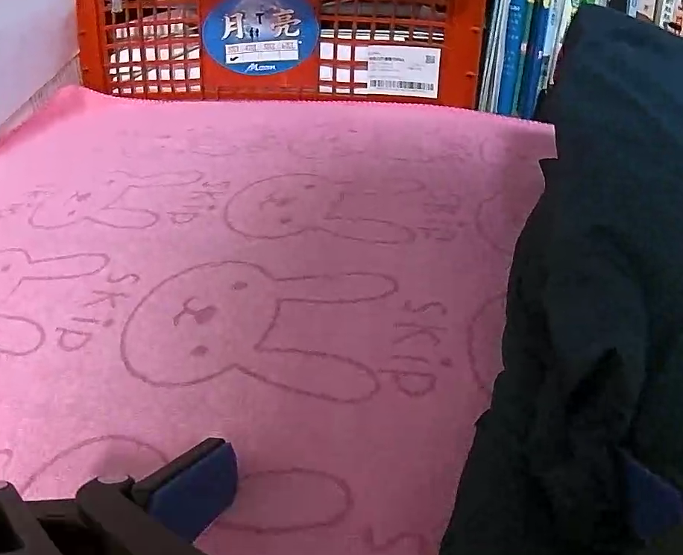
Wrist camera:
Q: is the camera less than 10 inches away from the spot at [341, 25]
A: nope
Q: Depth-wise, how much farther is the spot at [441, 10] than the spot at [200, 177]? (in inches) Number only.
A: 3.1
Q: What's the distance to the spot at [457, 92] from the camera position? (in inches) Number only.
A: 16.7
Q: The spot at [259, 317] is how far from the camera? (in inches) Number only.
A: 8.2
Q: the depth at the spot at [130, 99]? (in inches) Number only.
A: 18.2
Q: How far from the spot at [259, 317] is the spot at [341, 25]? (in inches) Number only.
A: 11.9
